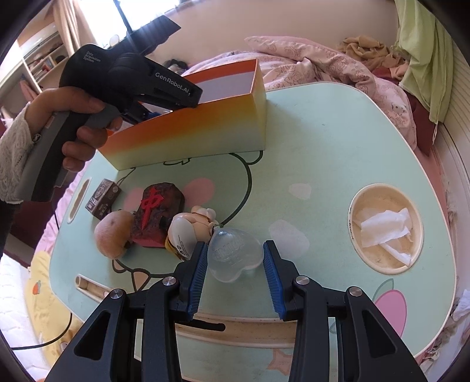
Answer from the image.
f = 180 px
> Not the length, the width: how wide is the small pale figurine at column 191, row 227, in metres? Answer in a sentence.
The small pale figurine at column 191, row 227 measures 0.030 m across.
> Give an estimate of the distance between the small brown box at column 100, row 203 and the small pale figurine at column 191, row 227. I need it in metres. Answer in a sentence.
The small brown box at column 100, row 203 and the small pale figurine at column 191, row 227 are 0.169 m apart.
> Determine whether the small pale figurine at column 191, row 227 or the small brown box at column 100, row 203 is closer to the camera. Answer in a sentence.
Between the small pale figurine at column 191, row 227 and the small brown box at column 100, row 203, the one more in the foreground is the small pale figurine.
